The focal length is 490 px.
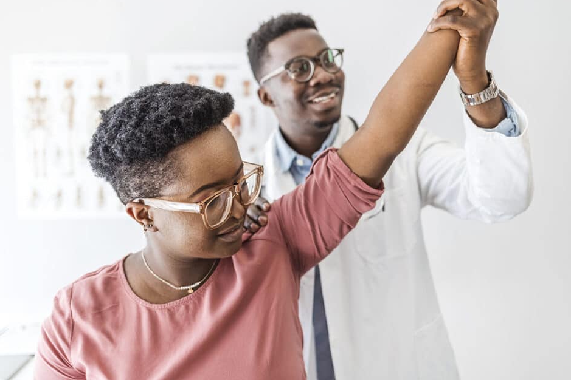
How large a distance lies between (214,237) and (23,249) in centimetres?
125

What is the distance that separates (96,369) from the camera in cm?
84

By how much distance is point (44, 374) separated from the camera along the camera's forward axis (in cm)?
89

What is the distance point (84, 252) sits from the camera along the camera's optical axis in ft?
5.84

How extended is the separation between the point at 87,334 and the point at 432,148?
0.95 metres

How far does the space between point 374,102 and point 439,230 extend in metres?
0.98

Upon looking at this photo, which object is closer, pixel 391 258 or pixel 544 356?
pixel 391 258

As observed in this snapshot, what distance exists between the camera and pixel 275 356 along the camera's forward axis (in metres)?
0.84

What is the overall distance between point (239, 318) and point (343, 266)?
51cm

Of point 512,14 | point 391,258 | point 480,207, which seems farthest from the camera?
point 512,14

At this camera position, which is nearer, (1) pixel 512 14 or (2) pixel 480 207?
(2) pixel 480 207

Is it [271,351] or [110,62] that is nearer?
[271,351]

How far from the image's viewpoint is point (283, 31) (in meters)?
1.36

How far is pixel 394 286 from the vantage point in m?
1.32

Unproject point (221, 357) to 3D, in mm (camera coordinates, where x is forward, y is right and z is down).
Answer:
(837, -108, 285)

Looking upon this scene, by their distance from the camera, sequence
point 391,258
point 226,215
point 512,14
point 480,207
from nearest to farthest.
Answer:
point 226,215, point 480,207, point 391,258, point 512,14

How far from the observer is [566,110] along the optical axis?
1639mm

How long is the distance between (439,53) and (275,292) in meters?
0.50

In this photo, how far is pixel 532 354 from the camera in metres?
1.78

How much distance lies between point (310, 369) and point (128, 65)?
115cm

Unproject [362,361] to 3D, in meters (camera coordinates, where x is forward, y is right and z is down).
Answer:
(1.28, 0.20, 0.45)

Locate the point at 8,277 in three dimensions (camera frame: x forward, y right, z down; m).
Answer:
(1.79, -1.01, 0.32)

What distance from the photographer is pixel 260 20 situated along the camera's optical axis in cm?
165
